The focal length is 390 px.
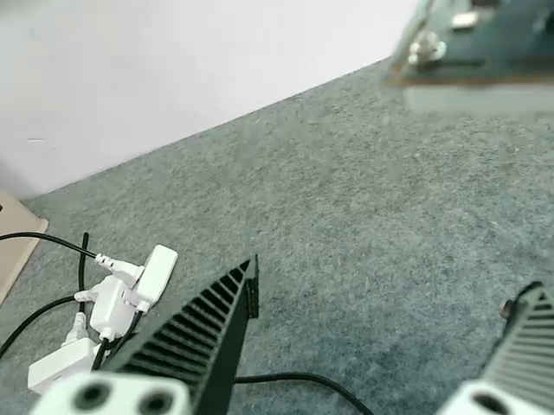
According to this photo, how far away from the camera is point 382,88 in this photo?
0.413 meters

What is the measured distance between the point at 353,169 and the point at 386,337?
6.15 inches

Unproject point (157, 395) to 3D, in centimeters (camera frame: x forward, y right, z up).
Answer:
(7.3, -2.2, -3.5)

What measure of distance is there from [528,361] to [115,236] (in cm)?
40.6

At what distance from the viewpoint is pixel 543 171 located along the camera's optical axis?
0.277 metres

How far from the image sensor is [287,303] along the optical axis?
283 mm

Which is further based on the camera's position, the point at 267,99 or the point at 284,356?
the point at 267,99

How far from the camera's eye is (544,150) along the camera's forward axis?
0.944 ft

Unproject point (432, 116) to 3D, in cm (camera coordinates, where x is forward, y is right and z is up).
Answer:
(35.7, 14.2, 8.3)

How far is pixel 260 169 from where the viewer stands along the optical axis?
40.1 centimetres

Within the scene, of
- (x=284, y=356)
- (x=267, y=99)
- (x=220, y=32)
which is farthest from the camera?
(x=267, y=99)

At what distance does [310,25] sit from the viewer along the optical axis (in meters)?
0.426

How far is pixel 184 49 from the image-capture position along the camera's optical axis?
0.431 meters

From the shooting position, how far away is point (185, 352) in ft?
0.290

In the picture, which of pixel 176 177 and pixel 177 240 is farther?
pixel 176 177

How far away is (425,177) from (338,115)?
13.3 cm

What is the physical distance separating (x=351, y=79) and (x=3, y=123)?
417mm

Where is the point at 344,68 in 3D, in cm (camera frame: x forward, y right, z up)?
(46.0, 7.9, 16.3)

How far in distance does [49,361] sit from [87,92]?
0.984 feet

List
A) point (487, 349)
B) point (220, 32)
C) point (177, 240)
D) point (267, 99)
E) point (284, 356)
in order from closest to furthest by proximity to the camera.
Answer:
point (487, 349), point (284, 356), point (177, 240), point (220, 32), point (267, 99)

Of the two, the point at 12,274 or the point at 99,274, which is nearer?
the point at 99,274

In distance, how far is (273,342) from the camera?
0.267 metres

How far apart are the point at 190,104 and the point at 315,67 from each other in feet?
0.514
